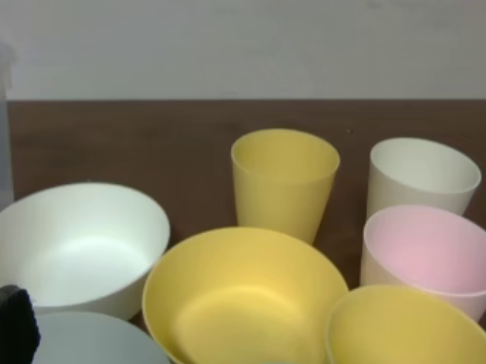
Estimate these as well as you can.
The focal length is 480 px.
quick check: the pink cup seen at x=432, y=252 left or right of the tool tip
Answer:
Confirmed: right.
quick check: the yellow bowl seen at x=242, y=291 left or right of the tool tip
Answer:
Confirmed: left.
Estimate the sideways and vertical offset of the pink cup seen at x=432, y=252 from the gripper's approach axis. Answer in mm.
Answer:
You'd move 112 mm right and 112 mm down.
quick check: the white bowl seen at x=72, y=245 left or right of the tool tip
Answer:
Confirmed: left.
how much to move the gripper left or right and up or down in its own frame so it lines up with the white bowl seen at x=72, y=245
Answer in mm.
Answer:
You'd move 139 mm left and 137 mm down.
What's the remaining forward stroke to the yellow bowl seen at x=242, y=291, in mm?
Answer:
The yellow bowl seen at x=242, y=291 is 193 mm ahead.
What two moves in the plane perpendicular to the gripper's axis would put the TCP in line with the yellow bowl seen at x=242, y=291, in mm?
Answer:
Go 11 mm left and 152 mm down.
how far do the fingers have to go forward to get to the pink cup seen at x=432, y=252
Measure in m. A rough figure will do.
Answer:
The pink cup seen at x=432, y=252 is 0.18 m ahead.
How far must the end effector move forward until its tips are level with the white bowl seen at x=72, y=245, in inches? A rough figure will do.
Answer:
Roughly 9 in.
